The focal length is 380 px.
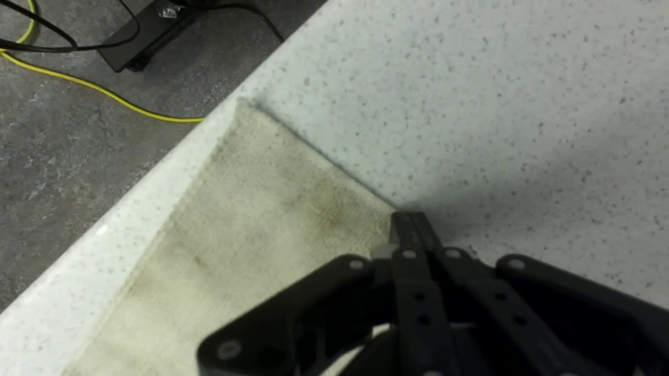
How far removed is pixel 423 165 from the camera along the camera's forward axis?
0.165 m

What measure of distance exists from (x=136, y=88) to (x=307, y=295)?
1.103m

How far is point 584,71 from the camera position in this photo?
0.507 ft

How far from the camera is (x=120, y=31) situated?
36.83 inches

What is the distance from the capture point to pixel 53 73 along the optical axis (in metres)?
1.017

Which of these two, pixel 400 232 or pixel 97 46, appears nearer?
pixel 400 232

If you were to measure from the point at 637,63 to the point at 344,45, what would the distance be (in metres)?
0.117

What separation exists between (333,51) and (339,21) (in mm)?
11

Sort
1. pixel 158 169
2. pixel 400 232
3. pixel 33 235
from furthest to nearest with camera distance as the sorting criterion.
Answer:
pixel 33 235
pixel 158 169
pixel 400 232

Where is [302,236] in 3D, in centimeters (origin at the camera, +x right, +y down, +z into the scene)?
(-1.5, 2.2, 17.4)

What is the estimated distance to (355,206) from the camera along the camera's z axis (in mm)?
170

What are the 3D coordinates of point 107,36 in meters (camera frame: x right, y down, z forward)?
(-0.591, -0.396, 0.997)

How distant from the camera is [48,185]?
109.3cm

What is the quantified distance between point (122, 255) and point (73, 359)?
6.3 centimetres

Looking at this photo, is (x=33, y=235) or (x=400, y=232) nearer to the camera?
(x=400, y=232)

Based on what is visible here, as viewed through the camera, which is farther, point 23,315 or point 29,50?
point 29,50

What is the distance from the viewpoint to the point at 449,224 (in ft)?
0.563

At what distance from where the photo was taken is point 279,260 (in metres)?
0.176

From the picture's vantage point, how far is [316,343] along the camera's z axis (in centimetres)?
10.4

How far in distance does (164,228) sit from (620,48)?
0.205 meters

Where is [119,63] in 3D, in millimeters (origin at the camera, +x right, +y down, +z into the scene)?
(-536, -310, 954)

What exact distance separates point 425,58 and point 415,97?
0.016 metres

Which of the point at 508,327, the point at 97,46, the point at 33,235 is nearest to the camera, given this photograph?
the point at 508,327
